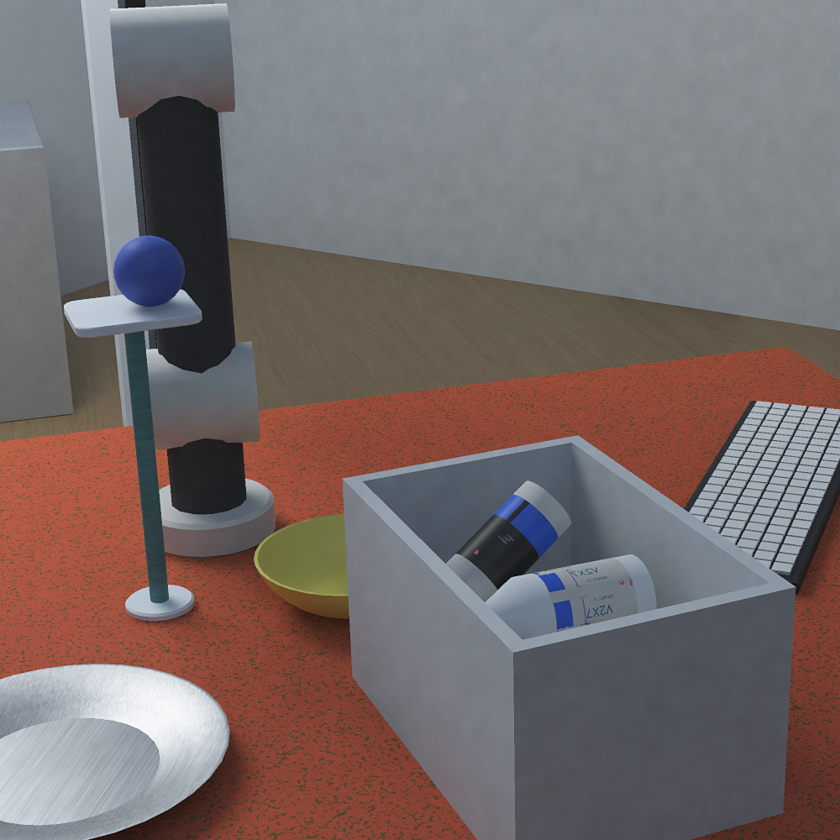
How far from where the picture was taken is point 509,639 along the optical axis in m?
1.000

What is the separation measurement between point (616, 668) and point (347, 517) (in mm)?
301

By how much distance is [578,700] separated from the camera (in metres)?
1.015

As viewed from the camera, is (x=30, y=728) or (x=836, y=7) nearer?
(x=30, y=728)

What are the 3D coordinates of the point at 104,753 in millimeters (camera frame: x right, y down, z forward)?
(-230, 244, 1202)

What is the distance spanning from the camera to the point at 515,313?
4429mm

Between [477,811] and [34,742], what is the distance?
35.1 centimetres

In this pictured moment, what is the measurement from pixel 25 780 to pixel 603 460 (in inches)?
19.15

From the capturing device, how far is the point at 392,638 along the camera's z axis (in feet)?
3.920

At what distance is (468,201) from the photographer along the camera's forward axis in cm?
473.4

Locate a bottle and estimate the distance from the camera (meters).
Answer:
(510,540), 1.200 meters

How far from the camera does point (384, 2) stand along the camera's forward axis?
184.48 inches

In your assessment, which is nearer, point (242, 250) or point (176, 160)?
point (176, 160)

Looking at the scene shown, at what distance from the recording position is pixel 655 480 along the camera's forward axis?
1.659 meters

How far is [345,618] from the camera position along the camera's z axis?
138.5 centimetres

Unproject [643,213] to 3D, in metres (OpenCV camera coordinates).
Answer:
(0.599, -0.554, 4.427)

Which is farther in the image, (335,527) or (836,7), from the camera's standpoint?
(836,7)

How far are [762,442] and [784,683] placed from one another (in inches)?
25.65
